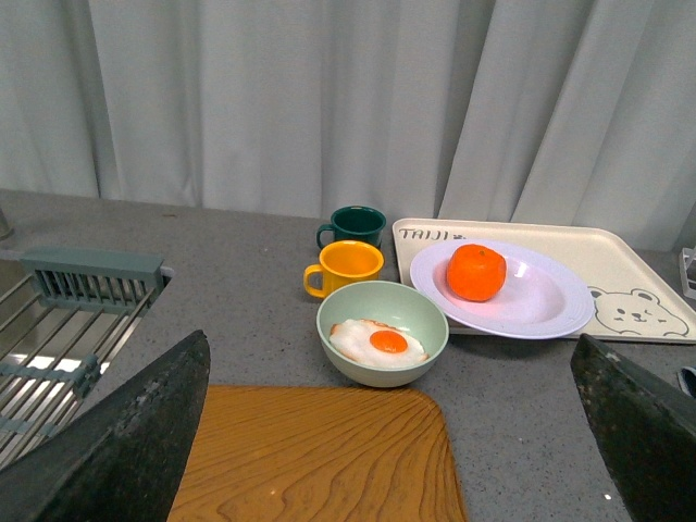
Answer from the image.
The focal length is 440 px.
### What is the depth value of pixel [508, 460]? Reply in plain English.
Somewhere near 380 mm.

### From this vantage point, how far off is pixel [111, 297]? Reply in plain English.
I'd estimate 625 mm.

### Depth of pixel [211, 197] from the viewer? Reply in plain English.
747 mm.

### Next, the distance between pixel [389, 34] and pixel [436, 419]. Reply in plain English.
Close to 488 mm.

